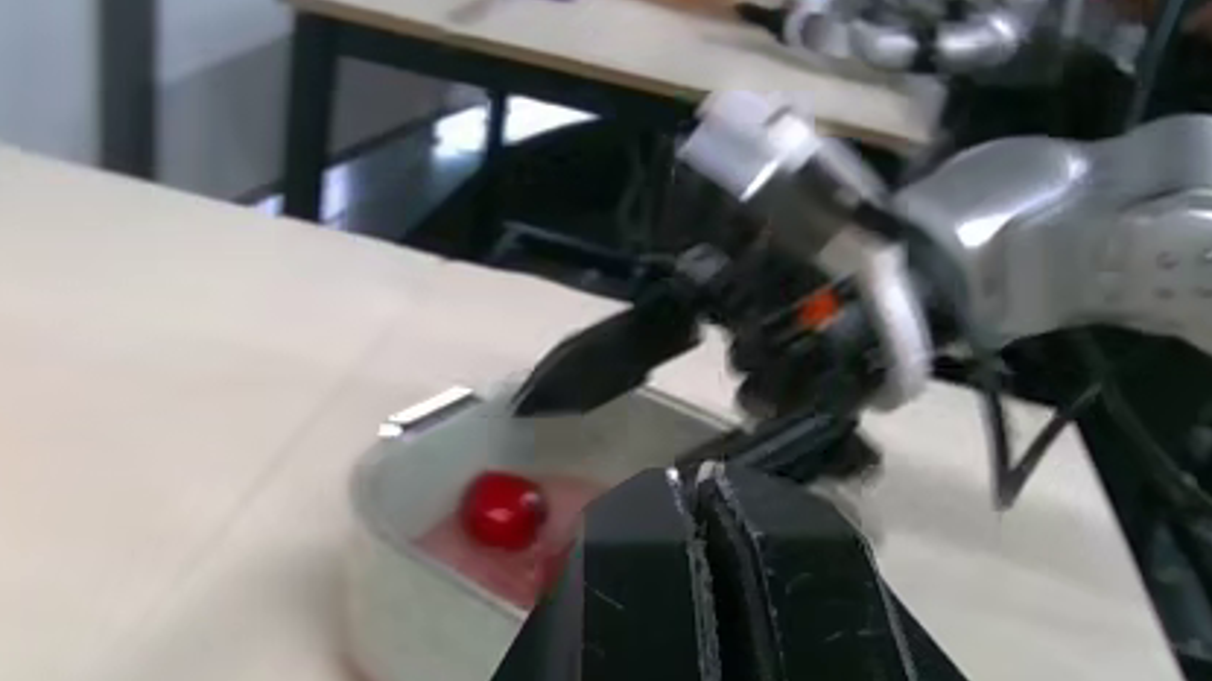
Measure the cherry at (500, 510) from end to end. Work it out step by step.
Actual span ≈ 2.9 cm
Opposite edges: (461, 500), (543, 521)
Span in the image = √((543 − 461)² + (521 − 500)²) = 85 px
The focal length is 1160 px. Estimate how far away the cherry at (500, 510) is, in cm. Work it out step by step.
Distance from the camera = focal length × actual span / span in the image = 1160 × 2.9 / 85 = 39.6 cm
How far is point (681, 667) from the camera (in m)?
0.067
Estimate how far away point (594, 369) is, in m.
0.399
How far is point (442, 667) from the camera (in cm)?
34.4
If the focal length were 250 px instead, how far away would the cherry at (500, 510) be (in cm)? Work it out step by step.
Distance from the camera = focal length × actual span / span in the image = 250 × 2.9 / 85 = 8.5 cm
